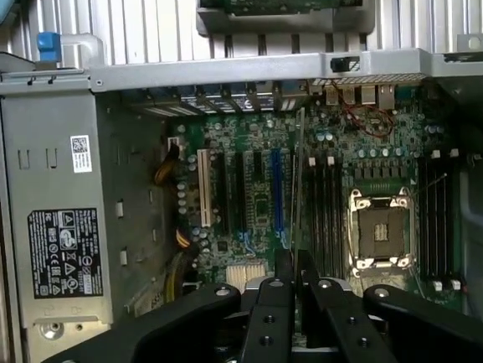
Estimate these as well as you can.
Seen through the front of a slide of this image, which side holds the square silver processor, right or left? right
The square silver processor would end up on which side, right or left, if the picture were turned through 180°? left
